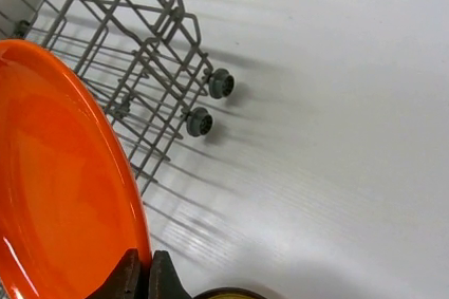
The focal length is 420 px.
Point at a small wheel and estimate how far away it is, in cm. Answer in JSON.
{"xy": [222, 82], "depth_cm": 47.8}
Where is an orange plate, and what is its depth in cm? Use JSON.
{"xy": [57, 203], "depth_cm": 20.5}
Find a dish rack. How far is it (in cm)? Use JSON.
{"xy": [111, 55], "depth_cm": 63.2}
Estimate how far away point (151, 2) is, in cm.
62.1
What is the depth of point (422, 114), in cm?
40.3
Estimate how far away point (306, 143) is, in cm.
45.0
